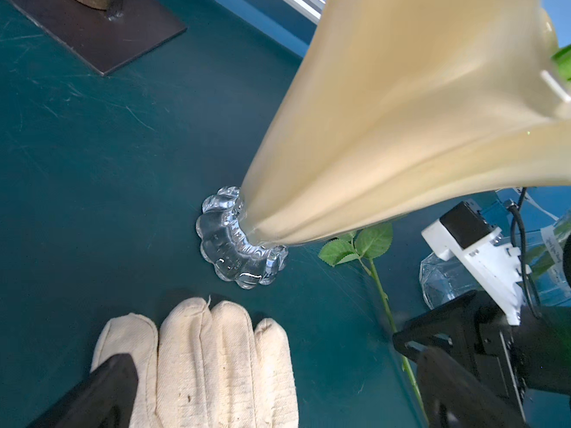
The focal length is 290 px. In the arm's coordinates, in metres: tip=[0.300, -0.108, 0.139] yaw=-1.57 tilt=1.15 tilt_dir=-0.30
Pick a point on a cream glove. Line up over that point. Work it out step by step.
Cream glove: pixel (210, 359)
Going straight down, the gripper lands at: (173, 372)
Offset right in the picture: about 0.022 m
Offset up in the picture: about 0.008 m
Picture right, in the arm's axes = (cos(yaw), sin(yaw)) = (cos(-1.57), sin(-1.57)) = (0.001, -1.000)
Picture up, in the arm's axes = (-sin(yaw), cos(yaw)) = (1.000, 0.001)
Move = offset right * picture right + offset up * picture up = 0.022 * (0.001, -1.000) + 0.008 * (1.000, 0.001) = (0.008, -0.022) m
Goal = tip + move = (0.300, -0.108) + (0.008, -0.022) = (0.308, -0.130) m
Distance to move = sqrt(0.008^2 + (-0.022)^2) = 0.023 m
Lined up to begin with (within 0.02 m)? 0.023 >= 0.02, so no
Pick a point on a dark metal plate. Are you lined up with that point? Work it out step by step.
Dark metal plate: pixel (62, 0)
Going straight down, the gripper lands at: (173, 372)
Offset right in the picture: about -0.151 m
Offset up in the picture: about 0.265 m
Picture right, in the arm's axes = (cos(yaw), sin(yaw)) = (cos(-1.57), sin(-1.57)) = (0.001, -1.000)
Picture up, in the arm's axes = (-sin(yaw), cos(yaw)) = (1.000, 0.001)
Move = offset right * picture right + offset up * picture up = -0.151 * (0.001, -1.000) + 0.265 * (1.000, 0.001) = (0.265, 0.151) m
Goal = tip + move = (0.300, -0.108) + (0.265, 0.151) = (0.565, 0.043) m
Distance to move = sqrt(0.265^2 + 0.151^2) = 0.305 m
Lined up (within 0.02 m)? 0.305 >= 0.02, so no
